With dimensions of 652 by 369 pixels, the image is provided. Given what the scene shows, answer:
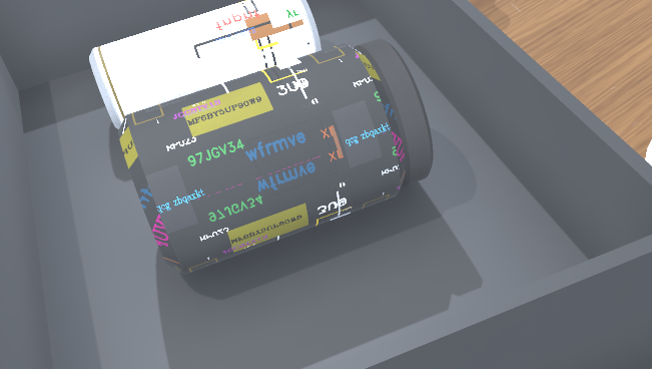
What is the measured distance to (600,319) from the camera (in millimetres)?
288

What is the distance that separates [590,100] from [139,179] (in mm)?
261

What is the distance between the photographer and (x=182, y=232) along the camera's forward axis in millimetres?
356

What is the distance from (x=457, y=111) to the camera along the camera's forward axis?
467 millimetres

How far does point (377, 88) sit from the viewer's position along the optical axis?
0.368 metres

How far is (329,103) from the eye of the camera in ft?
1.194

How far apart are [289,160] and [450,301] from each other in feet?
0.317

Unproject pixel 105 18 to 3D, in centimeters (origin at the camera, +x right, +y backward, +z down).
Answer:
(-15.0, -55.2, -11.3)

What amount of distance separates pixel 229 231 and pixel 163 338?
0.061m

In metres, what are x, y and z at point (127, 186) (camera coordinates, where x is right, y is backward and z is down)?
(-0.114, -0.463, 0.001)

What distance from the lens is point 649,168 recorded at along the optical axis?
0.304 m

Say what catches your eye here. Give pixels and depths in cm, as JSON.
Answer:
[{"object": "can", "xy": [203, 51], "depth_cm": 47.6}, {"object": "jar", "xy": [276, 151], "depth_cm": 35.8}]

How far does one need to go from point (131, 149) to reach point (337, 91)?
0.312 ft

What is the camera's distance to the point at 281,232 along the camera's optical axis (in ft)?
1.247

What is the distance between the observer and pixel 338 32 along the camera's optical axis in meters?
0.553
